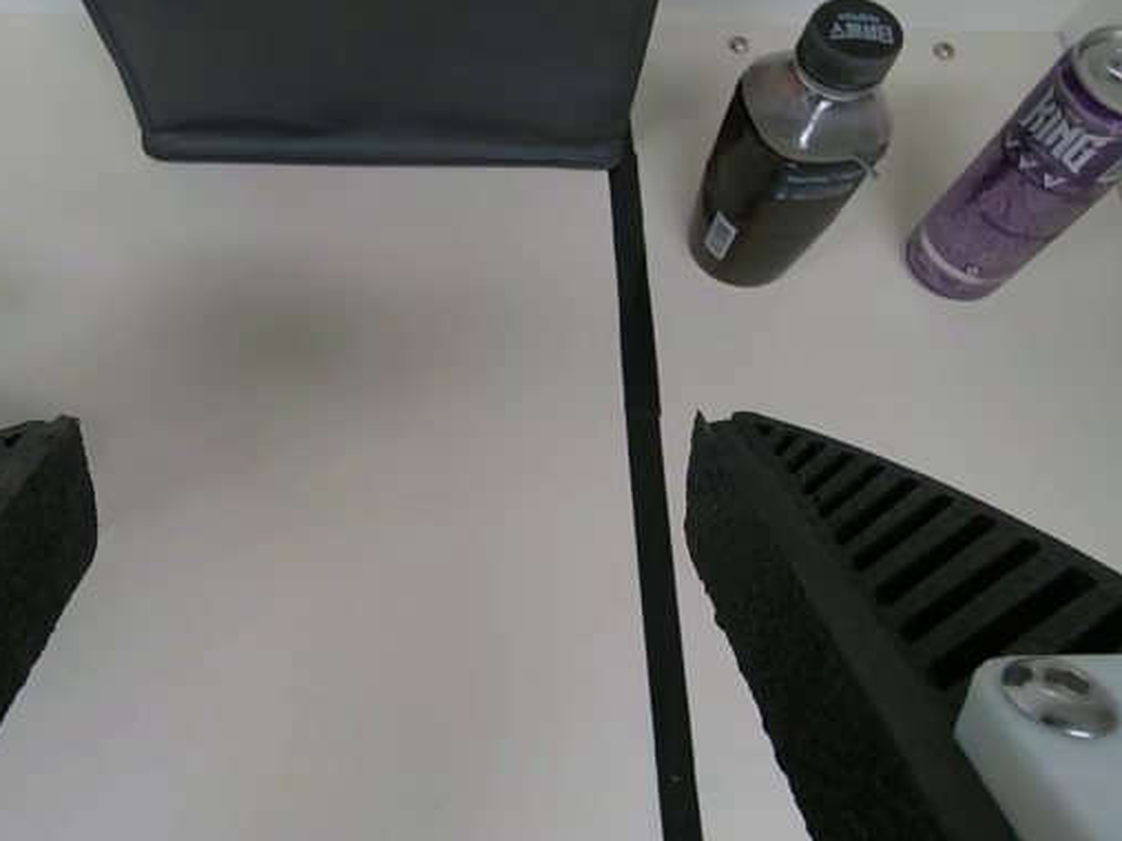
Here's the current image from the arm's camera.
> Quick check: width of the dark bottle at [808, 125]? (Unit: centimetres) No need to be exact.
The physical width of the dark bottle at [808, 125] comes out to 7 cm.
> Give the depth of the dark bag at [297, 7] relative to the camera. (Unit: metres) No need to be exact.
The dark bag at [297, 7] lies at roughly 0.45 m from the camera.
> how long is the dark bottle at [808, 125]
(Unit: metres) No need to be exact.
From one end to the other, the dark bottle at [808, 125] is roughly 0.16 m.
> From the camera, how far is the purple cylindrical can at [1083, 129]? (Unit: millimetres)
The camera sees the purple cylindrical can at [1083, 129] at a depth of 380 mm.
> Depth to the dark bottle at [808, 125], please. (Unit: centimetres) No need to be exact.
The camera is separated from the dark bottle at [808, 125] by 39 cm.
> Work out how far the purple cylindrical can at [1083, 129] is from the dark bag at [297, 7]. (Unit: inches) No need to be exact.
Straight-line distance, the purple cylindrical can at [1083, 129] to the dark bag at [297, 7]: 15 in.
